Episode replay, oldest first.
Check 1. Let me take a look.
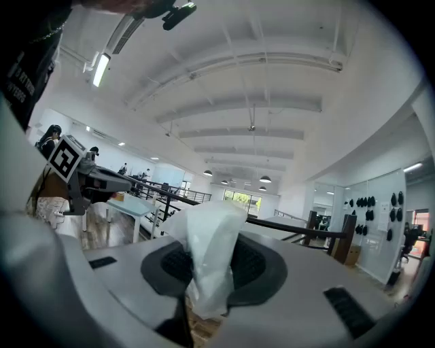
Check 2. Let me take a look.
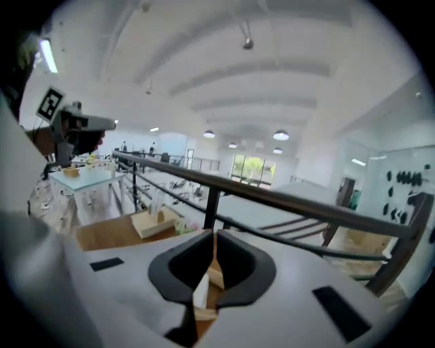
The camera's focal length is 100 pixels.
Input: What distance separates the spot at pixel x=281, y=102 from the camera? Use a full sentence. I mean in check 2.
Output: Looking through the camera, the spot at pixel x=281, y=102 is about 2.98 metres away.
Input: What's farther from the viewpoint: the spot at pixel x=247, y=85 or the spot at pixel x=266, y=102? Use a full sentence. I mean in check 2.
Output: Of the spot at pixel x=247, y=85 and the spot at pixel x=266, y=102, the more distant from the viewpoint is the spot at pixel x=266, y=102.
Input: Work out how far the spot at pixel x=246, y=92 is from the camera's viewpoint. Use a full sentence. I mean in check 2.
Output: From the lens, the spot at pixel x=246, y=92 is about 2.96 metres away.
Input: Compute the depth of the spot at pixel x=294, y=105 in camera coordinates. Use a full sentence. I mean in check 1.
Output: The camera sees the spot at pixel x=294, y=105 at a depth of 1.78 metres.
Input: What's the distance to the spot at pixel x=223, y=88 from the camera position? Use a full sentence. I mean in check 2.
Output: In camera coordinates, the spot at pixel x=223, y=88 has a depth of 3.00 metres.
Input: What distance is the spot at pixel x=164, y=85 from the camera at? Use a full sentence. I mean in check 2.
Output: The range from the camera to the spot at pixel x=164, y=85 is 2.84 metres.
